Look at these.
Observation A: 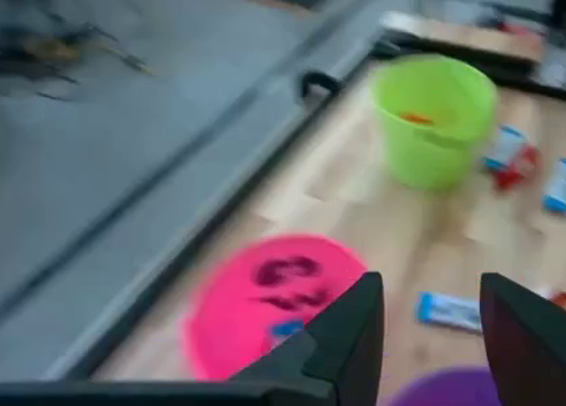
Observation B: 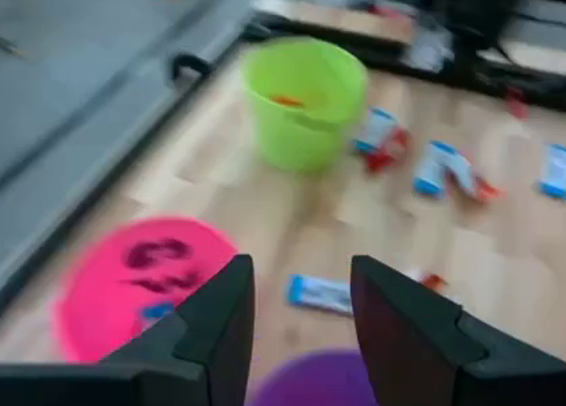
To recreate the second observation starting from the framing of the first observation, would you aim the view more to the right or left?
right

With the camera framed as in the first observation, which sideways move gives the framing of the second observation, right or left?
right

